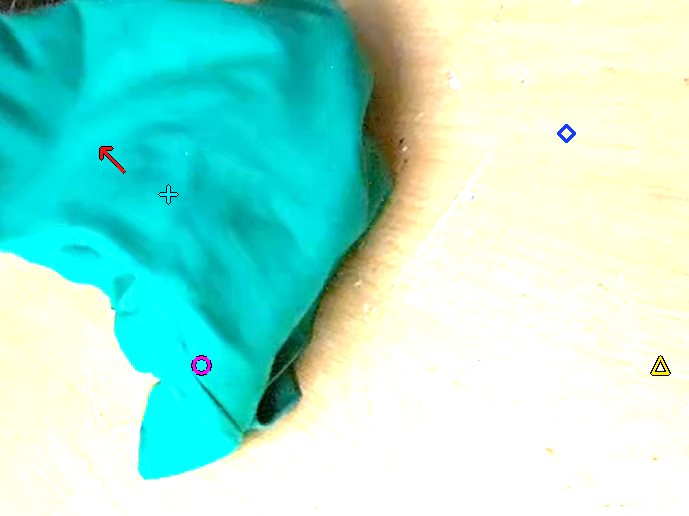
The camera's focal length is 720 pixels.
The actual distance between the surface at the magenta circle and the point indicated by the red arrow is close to 10.8 cm.
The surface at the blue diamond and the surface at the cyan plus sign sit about 14.9 cm from each other.
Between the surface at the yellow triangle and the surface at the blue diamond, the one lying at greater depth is the surface at the blue diamond.
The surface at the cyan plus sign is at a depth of 30.1 cm.
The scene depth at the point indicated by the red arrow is 31.9 cm.
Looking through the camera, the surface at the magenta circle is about 28.1 cm away.
